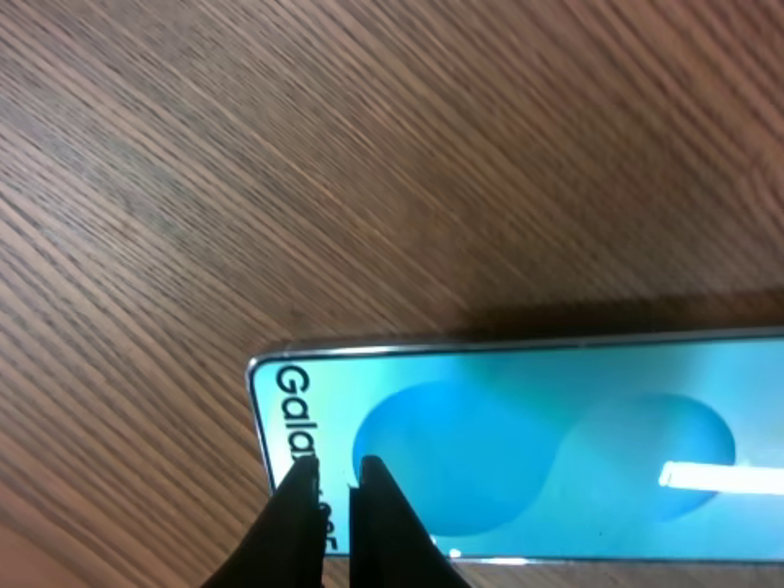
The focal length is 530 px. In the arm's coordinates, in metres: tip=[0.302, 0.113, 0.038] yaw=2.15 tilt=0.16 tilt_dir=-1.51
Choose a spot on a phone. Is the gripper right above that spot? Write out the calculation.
Phone: at (649, 446)
Where the gripper would land: (366, 366)
Offset right in the image ≈ 0.071 m
Offset up in the image ≈ -0.015 m
Image right, in the arm's axes = (cos(yaw), sin(yaw)) = (cos(2.15), sin(2.15)) = (-0.547, 0.837)
Image up, in the arm's axes = (-sin(yaw), cos(yaw)) = (-0.837, -0.547)
Move = offset right × image right + offset up × image up = 0.071 × (-0.547, 0.837) + (-0.015) × (-0.837, -0.547) = (-0.026, 0.068) m
New position = tip + move = (0.302, 0.113) + (-0.026, 0.068) = (0.276, 0.181) m
Distance to move = √((-0.026)² + 0.068²) = 0.073 m
Lined up (within 0.02 m)? 0.073 ≥ 0.02, so no
